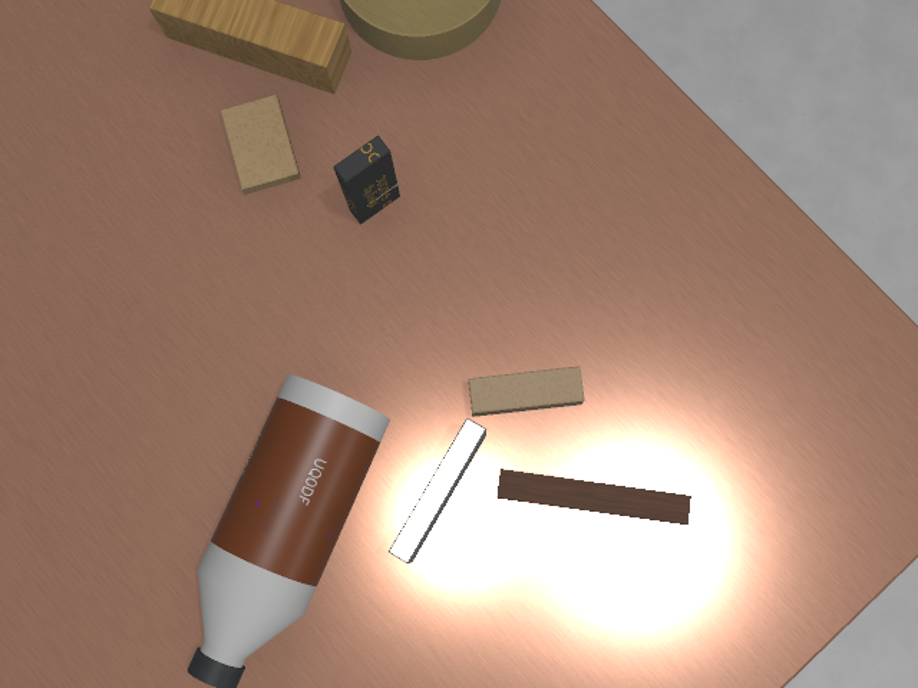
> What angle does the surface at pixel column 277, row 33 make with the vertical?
90°.
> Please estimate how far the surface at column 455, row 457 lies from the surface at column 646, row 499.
12.3 centimetres.
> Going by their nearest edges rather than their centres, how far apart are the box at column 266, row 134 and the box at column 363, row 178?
3.9 centimetres.
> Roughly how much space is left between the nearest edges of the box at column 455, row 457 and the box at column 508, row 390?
0.6 centimetres.
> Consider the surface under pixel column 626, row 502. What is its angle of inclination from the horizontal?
0°.
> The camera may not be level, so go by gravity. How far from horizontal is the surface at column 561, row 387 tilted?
0°.
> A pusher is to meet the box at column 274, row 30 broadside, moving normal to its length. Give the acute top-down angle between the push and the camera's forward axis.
20°.
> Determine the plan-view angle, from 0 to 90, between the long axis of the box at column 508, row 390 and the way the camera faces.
88°.
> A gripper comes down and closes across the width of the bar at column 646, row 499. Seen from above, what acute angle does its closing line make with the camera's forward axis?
8°.
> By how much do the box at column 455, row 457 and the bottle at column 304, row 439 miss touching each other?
3.1 centimetres.
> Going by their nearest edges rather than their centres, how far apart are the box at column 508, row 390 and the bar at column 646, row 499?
3.5 centimetres.
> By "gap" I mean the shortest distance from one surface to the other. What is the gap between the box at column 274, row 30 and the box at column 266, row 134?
1.6 centimetres.
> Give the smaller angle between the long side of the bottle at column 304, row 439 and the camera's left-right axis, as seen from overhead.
67°.
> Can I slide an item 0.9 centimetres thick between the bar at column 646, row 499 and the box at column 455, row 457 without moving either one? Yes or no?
Yes.
